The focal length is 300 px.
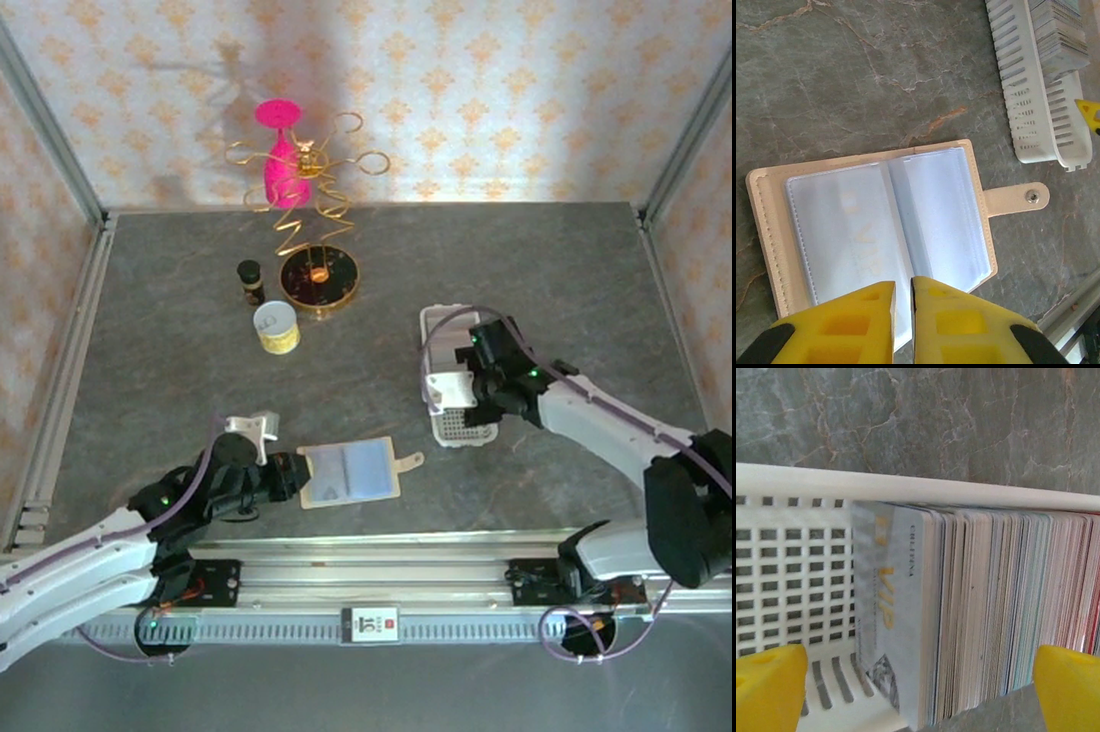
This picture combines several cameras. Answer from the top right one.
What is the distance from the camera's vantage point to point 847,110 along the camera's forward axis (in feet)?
0.527

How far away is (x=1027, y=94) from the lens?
267 millimetres

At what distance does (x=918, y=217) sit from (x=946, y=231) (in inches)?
1.07

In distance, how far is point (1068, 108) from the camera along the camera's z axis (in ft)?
1.079

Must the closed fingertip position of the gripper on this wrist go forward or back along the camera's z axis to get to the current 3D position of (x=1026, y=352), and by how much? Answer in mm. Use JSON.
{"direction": "back", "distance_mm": 39}

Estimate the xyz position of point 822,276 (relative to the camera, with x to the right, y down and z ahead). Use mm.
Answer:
(-42, 41, 127)

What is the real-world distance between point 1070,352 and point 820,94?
1.120ft

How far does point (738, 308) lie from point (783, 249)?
27mm

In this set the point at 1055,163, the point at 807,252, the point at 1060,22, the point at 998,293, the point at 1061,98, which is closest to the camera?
the point at 807,252

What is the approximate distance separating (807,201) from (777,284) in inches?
1.40

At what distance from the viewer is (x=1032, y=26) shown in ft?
0.847

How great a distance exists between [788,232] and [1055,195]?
0.306 metres

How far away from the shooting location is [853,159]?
0.153 metres

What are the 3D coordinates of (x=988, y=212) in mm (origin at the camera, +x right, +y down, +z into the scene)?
(55, 23, 237)

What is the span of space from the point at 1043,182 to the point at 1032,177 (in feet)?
0.080

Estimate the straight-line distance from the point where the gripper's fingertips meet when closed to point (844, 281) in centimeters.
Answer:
5.1

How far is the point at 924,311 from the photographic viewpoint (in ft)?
0.227

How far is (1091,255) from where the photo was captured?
39.6 centimetres

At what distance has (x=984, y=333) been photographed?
61mm

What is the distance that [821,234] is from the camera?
0.424ft

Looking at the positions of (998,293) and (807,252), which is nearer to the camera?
(807,252)

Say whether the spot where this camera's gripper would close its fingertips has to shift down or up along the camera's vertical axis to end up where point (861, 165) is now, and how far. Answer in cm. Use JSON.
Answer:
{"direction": "up", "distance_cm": 4.4}

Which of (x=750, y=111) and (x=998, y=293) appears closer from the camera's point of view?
(x=750, y=111)

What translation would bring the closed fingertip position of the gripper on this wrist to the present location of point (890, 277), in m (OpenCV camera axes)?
(-0.010, 0.015, 0.060)

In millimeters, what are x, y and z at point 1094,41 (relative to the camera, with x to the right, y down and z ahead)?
(352, -280, 615)

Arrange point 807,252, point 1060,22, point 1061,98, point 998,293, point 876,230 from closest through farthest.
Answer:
1. point 807,252
2. point 876,230
3. point 998,293
4. point 1060,22
5. point 1061,98

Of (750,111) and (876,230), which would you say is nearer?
(750,111)
